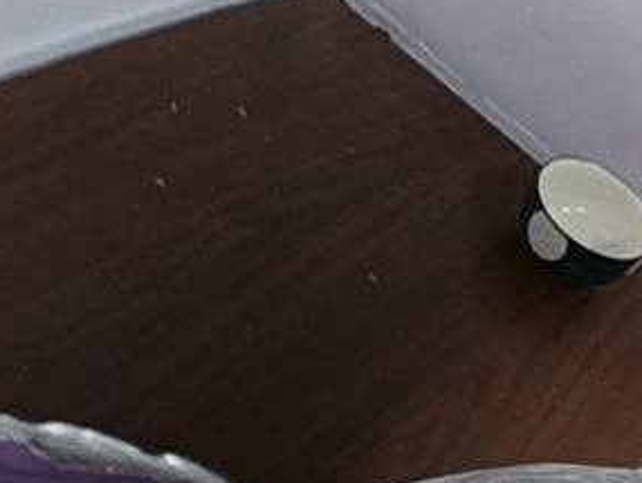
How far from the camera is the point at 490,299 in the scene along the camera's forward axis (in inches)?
22.49

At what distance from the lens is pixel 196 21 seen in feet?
2.292

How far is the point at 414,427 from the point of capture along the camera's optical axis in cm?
48.1

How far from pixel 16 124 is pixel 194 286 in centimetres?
19.9

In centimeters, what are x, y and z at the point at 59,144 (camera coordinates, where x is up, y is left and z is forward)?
(7.1, 20.1, 55.3)

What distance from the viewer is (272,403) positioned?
1.531 feet

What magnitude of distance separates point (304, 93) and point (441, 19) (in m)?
0.216

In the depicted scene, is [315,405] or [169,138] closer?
[315,405]

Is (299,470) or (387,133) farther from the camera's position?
(387,133)

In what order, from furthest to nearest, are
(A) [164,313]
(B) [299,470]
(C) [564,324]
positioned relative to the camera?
(C) [564,324], (A) [164,313], (B) [299,470]

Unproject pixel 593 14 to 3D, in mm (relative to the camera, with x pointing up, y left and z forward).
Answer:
(218, -255, 662)

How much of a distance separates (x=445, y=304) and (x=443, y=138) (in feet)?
0.640

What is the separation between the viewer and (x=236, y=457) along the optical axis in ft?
1.431

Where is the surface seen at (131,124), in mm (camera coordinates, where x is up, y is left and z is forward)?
(91, 153, 587)

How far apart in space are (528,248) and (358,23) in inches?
12.31

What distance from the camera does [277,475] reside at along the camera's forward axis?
1.426ft

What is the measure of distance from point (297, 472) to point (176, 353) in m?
0.106

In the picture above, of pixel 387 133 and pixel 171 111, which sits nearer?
pixel 171 111

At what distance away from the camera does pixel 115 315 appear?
0.475 m

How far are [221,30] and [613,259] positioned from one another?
417mm

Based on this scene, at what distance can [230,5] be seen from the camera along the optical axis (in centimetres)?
73.2

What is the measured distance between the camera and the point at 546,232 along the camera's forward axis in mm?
568

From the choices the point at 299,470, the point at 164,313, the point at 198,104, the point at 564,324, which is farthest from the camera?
the point at 198,104
